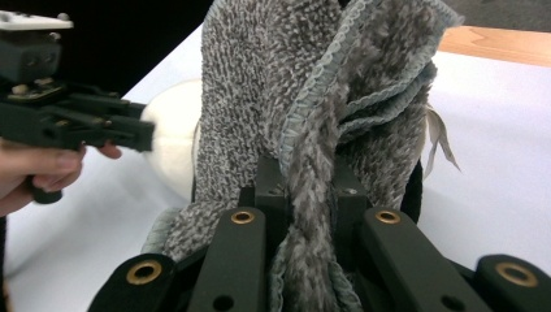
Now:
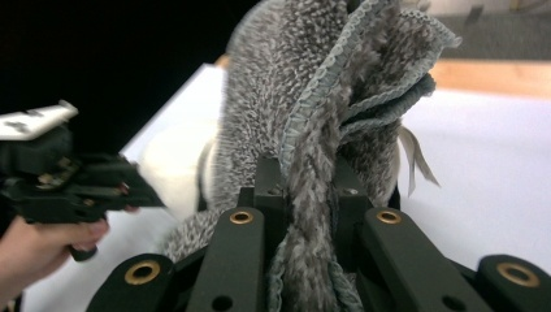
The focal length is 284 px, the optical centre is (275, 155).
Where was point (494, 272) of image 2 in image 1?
on the gripper
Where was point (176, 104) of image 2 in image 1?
[176, 60]
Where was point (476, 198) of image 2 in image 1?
[498, 186]
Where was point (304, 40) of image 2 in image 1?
moved
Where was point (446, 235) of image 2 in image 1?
[463, 221]
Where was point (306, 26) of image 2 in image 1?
moved
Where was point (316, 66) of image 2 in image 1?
moved
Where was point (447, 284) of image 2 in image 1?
on the gripper
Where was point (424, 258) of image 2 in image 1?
on the gripper
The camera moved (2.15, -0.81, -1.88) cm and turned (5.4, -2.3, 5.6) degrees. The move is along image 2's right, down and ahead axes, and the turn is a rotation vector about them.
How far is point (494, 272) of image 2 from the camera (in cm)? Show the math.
Same point in image 1: it moves with the camera, so can't triangulate
Depth by eye ≈ 5.5 cm
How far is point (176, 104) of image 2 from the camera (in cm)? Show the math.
Same point in image 1: (176, 60)
Lens distortion: small
Without the rotation = (176, 60) rotated by (-5.4, 2.3, -5.6) degrees = (184, 99)
Disparity in x = 184 - 176 = 8 px, too small to triangulate
Depth by eye ≈ 56.3 cm
